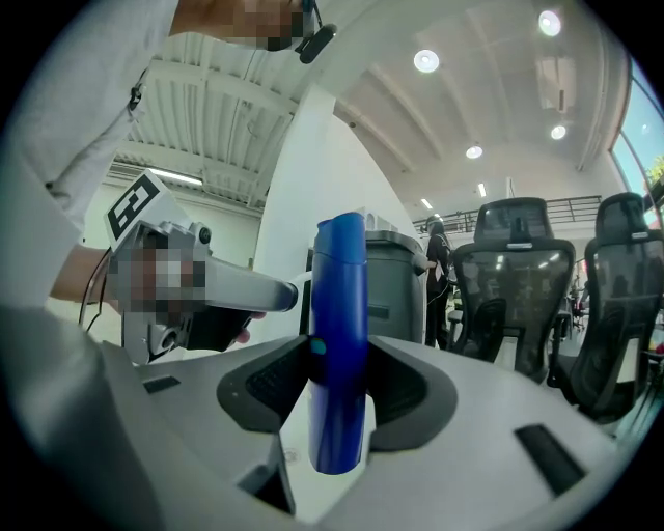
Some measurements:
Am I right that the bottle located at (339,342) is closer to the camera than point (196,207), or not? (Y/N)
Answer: Y.
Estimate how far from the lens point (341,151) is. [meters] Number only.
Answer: 2.20
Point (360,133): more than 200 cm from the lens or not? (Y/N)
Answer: Y.
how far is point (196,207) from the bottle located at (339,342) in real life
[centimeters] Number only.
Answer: 477
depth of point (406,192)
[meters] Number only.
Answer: 5.87
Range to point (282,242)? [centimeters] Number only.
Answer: 76
